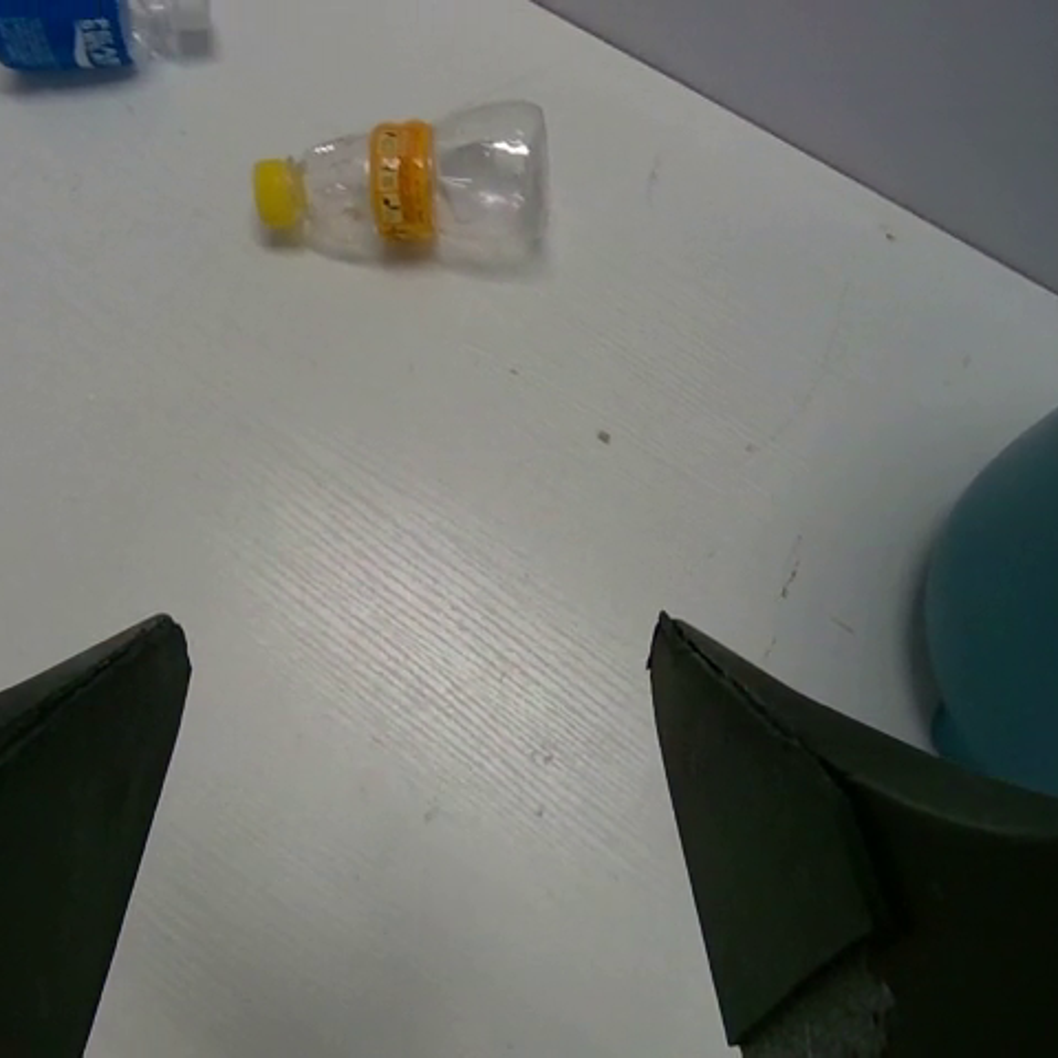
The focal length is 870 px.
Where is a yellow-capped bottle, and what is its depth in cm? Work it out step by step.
Location: (411, 181)
Opposite edges: (254, 184), (545, 184)
Size in the image = 545 - 254 = 291 px
Real size ≈ 14.3 cm
Distance from the camera = focal length * real size / size in the image = 870 * 14.3 / 291 = 42.8 cm
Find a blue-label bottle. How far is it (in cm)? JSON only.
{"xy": [14, 34], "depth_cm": 44.2}
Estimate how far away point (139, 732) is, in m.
0.128
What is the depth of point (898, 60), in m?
0.416
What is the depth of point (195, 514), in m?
0.407
